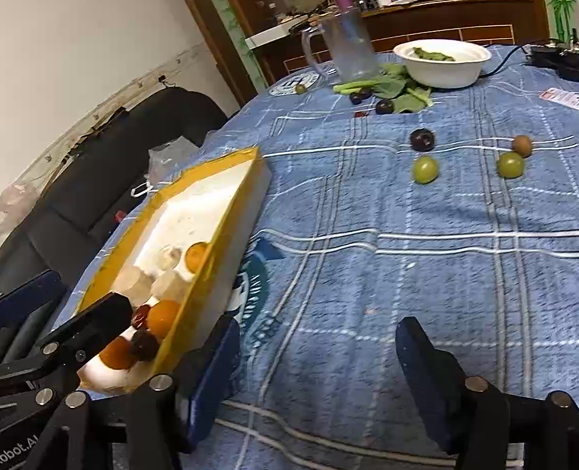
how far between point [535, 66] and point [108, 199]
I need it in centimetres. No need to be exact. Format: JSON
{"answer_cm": 129}
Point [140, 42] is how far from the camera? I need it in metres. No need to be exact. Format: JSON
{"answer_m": 1.26}
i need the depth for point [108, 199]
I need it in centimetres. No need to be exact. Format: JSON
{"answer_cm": 102}
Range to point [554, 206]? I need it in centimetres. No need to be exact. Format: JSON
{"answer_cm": 18}
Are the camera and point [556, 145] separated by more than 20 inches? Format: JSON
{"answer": false}
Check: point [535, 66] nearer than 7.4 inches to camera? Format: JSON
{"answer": false}
